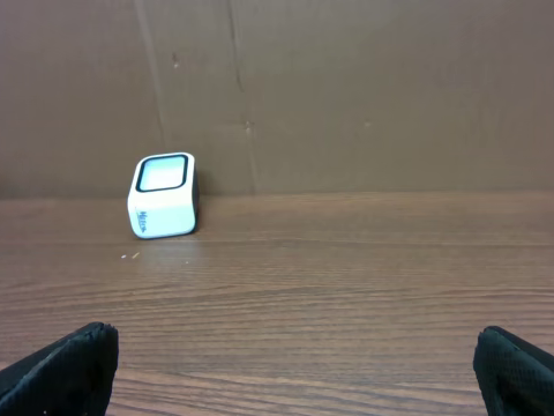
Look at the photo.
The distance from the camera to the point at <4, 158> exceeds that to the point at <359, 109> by 171mm.
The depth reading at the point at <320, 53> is 539mm.
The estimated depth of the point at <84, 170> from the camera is 708mm.
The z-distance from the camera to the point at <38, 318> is 411mm.
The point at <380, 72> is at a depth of 534mm.
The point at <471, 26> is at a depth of 487mm.
